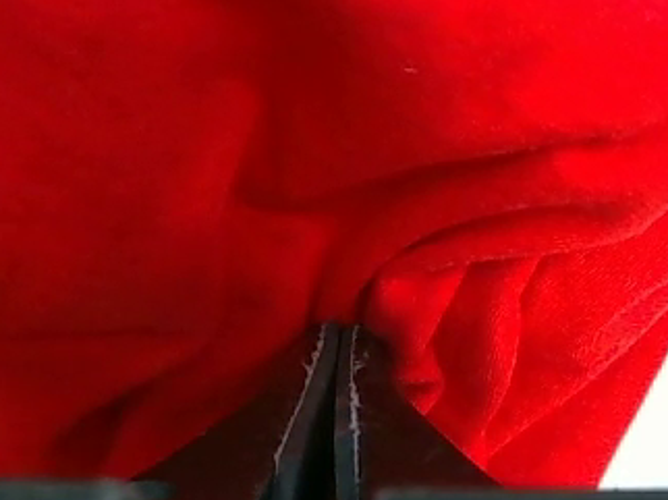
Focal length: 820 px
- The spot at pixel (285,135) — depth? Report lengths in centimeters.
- ~12.3 centimeters.
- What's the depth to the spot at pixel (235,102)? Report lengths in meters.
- ~0.122 meters.
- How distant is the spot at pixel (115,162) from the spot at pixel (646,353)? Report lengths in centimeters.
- ~10.1 centimeters.
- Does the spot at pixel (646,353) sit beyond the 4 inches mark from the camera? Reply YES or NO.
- YES.
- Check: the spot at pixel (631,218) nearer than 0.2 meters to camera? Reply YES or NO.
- YES.
